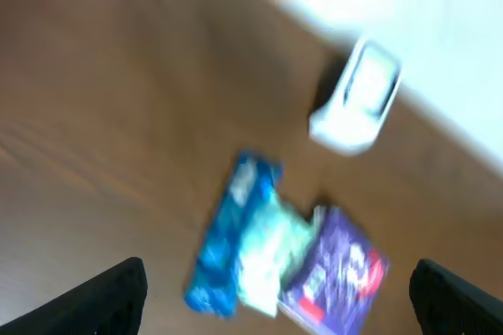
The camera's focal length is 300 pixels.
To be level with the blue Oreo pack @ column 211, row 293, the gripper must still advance 0.167m.
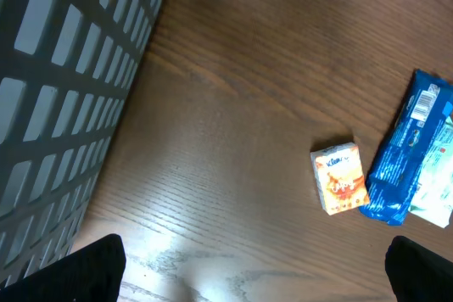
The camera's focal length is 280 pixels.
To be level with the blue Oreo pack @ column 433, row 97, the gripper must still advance 0.244m.
